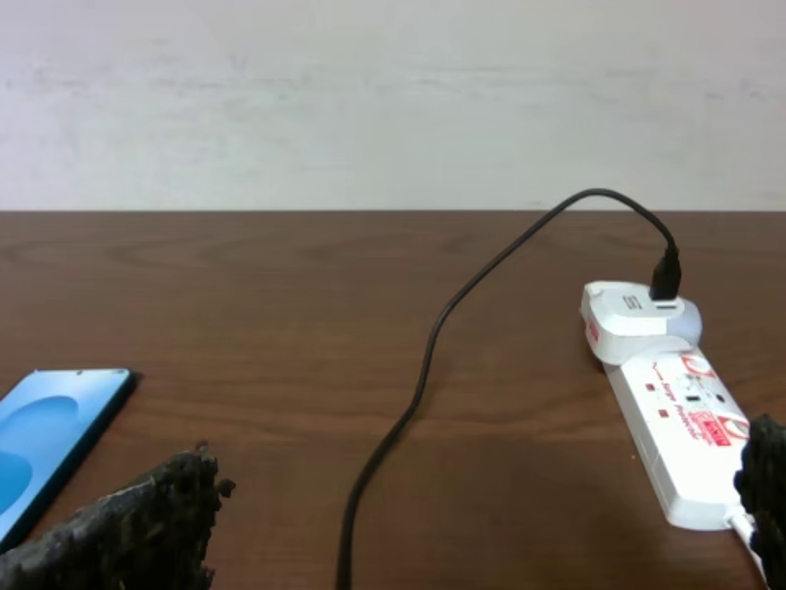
**Question:** How far is the phone displaced sideways from the gripper fingers?
**Answer:** 24.9 centimeters to the left.

**Question:** Determine the axial distance between the fingertips and the phone.
**Answer:** 15.1 centimeters.

